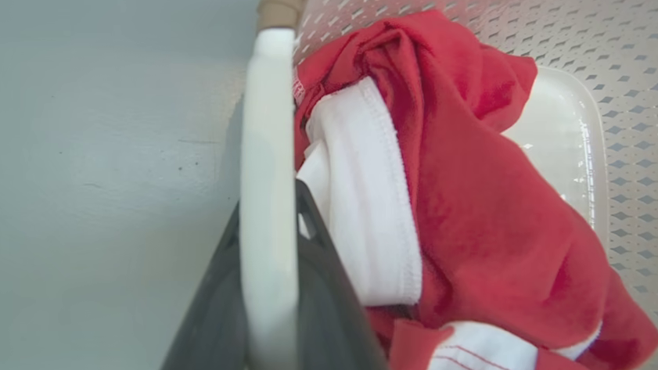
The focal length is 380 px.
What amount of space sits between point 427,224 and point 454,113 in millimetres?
45

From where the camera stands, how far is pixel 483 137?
0.150m

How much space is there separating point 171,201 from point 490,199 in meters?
0.160

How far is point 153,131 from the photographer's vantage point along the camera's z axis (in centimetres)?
20.8

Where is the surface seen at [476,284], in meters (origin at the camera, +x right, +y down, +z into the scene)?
(0.054, 0.037, 0.150)

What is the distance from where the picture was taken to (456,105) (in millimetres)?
154

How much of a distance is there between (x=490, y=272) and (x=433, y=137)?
5.5cm

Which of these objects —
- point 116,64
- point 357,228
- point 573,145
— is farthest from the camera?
point 573,145

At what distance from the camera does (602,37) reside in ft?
0.766

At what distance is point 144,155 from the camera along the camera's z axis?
20.6 centimetres

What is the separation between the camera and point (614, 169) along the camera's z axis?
0.286 meters

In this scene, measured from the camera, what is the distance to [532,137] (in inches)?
11.42

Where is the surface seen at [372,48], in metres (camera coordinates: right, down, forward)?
(0.019, -0.058, 0.165)

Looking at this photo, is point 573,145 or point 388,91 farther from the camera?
point 573,145

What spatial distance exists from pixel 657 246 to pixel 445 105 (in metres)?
0.205

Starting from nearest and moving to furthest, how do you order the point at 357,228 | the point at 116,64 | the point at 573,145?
the point at 357,228 < the point at 116,64 < the point at 573,145

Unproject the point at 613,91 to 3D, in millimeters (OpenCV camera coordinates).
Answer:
(185, -62, 269)

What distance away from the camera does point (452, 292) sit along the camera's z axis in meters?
0.156

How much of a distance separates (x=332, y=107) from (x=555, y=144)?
0.700 feet

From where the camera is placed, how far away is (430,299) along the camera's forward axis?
15.9 centimetres

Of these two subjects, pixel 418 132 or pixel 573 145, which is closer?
pixel 418 132

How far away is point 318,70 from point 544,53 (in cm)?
16.7

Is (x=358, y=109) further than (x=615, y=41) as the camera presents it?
No
